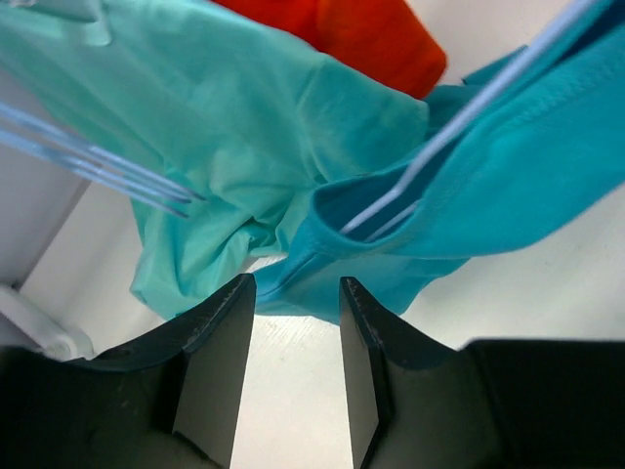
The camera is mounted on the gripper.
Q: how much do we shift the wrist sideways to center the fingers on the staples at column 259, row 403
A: Not in frame.
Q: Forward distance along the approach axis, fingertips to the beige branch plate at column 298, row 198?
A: No beige branch plate in this image.
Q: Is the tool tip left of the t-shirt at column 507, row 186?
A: Yes.
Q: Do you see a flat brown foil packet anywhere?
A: No.
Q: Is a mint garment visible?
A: Yes.
